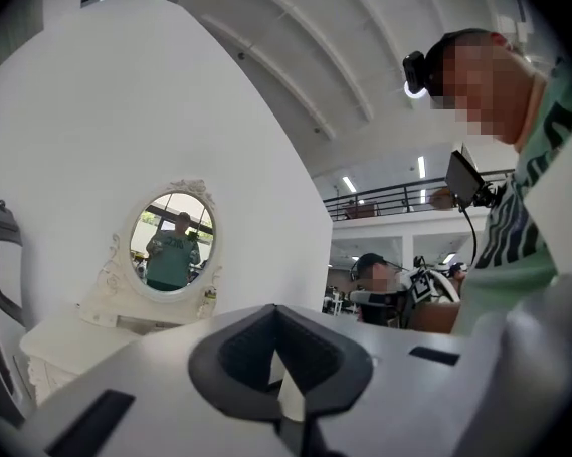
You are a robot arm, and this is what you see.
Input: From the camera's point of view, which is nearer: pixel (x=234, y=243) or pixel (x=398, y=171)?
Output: Between pixel (x=234, y=243) and pixel (x=398, y=171), the one more in the foreground is pixel (x=234, y=243).
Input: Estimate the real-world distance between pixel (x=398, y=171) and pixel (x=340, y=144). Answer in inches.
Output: Pixel (x=398, y=171) and pixel (x=340, y=144) sit about 84.7 inches from each other.
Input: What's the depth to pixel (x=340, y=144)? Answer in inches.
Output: Pixel (x=340, y=144) has a depth from the camera of 179.3 inches.
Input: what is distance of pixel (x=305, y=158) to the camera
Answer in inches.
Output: Seen from the camera, pixel (x=305, y=158) lies at a depth of 208.7 inches.
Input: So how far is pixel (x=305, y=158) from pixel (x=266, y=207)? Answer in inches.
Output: From pixel (x=305, y=158) to pixel (x=266, y=207) it is 191.5 inches.
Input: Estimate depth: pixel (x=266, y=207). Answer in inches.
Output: Along the camera's viewing axis, pixel (x=266, y=207) is 46.1 inches out.
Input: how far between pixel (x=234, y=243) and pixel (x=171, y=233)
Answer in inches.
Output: A string stretched from pixel (x=234, y=243) to pixel (x=171, y=233) would measure 15.2 inches.
